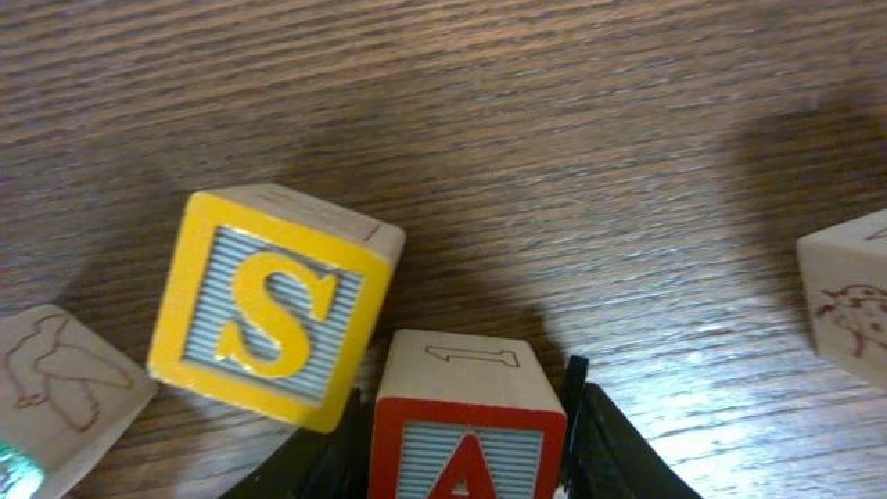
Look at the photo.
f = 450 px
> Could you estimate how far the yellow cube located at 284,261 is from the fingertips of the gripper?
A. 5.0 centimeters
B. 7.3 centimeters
A.
